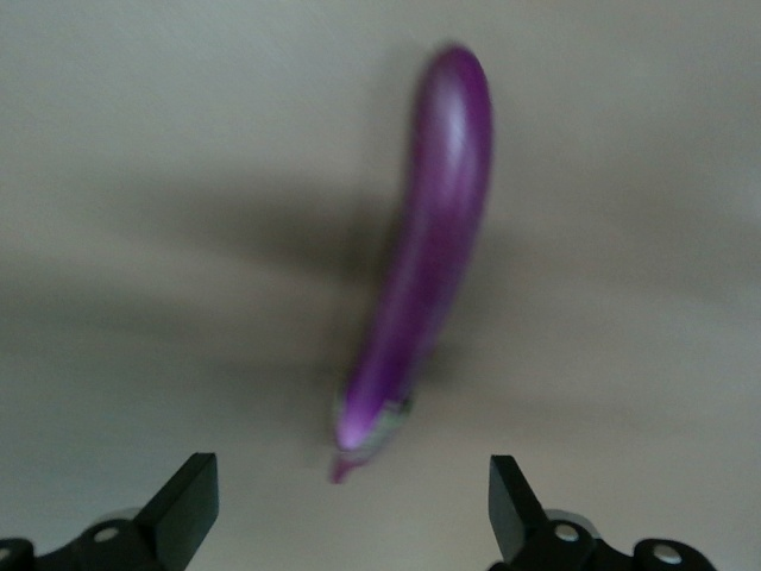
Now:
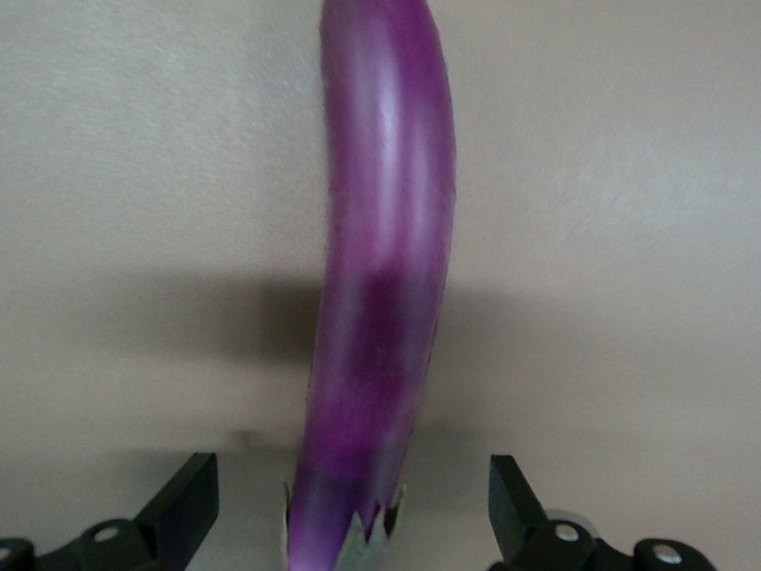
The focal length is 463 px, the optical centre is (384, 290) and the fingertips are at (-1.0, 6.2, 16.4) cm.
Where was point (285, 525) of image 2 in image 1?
[344, 399]
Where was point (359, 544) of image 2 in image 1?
[389, 414]
